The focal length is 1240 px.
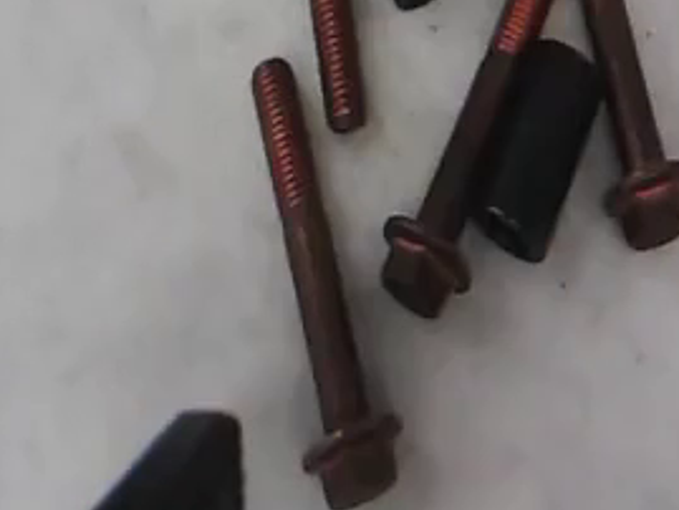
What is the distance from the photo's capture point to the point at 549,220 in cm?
21.2

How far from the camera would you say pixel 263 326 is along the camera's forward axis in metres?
0.215

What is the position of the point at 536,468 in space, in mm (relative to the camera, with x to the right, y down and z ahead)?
(34, 37, 216)

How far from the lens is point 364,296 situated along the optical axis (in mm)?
217

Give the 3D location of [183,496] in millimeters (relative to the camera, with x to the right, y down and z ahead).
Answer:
(-12, 19, 103)

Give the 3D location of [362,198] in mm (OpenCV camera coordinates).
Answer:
(4, -10, 220)

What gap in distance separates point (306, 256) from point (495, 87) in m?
0.044

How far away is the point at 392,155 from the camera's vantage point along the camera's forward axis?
0.221m

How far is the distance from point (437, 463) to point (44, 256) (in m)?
0.074

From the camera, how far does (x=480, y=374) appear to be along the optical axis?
0.217 m

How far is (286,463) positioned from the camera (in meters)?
0.213

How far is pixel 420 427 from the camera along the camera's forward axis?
21.5 centimetres

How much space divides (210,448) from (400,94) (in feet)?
0.402

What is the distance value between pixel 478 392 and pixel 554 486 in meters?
0.020

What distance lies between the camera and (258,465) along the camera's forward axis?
0.699 ft

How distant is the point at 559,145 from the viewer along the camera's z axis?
0.693ft
